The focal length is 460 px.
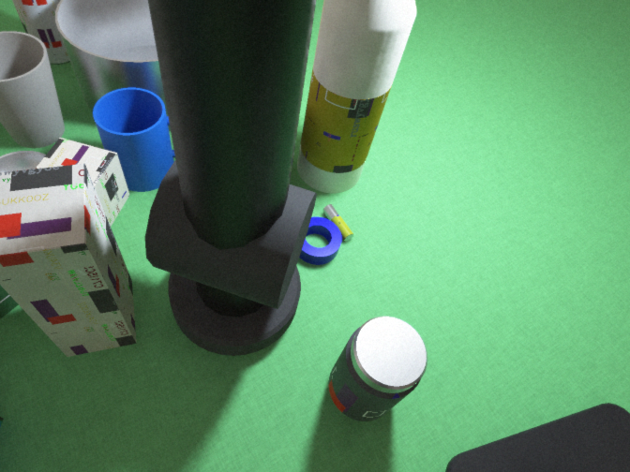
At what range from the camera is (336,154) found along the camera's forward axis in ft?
1.778

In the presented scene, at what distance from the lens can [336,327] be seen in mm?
500

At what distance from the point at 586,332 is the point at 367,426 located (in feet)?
0.942

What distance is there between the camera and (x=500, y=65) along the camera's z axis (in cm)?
81.8

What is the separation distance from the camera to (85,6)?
0.608 m

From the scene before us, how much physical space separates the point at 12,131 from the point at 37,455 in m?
0.379

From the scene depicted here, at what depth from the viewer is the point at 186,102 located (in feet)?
0.764

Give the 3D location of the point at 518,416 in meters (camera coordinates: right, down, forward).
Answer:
(0.207, 0.184, 0.476)

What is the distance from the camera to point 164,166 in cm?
54.9

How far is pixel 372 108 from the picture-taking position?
493 millimetres

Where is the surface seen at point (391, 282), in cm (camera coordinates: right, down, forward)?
(8.9, 5.4, 54.1)

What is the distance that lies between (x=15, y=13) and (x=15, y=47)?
0.257m

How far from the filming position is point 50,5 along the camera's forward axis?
1.951ft

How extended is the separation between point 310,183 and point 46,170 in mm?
332

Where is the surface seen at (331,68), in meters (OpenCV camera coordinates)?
(0.016, -0.166, 0.457)

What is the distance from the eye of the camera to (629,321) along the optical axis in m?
0.559

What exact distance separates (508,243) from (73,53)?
1.922 ft
